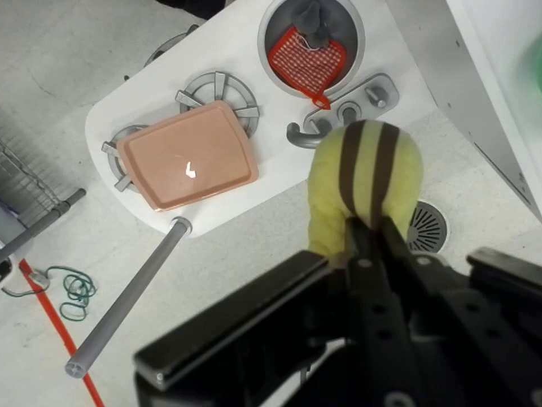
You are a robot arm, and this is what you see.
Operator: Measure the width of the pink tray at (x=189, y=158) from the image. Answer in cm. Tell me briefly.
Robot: The pink tray at (x=189, y=158) is roughly 14.9 cm across.
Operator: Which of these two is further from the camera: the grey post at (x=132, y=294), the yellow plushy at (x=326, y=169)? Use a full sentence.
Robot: Of the grey post at (x=132, y=294) and the yellow plushy at (x=326, y=169), the one farther from the camera is the grey post.
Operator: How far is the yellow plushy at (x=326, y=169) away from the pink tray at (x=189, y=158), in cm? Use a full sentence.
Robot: As the crow flies, the yellow plushy at (x=326, y=169) to the pink tray at (x=189, y=158) is 58.1 cm.
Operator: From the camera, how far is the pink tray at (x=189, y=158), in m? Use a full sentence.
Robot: In camera coordinates, the pink tray at (x=189, y=158) has a depth of 0.711 m.
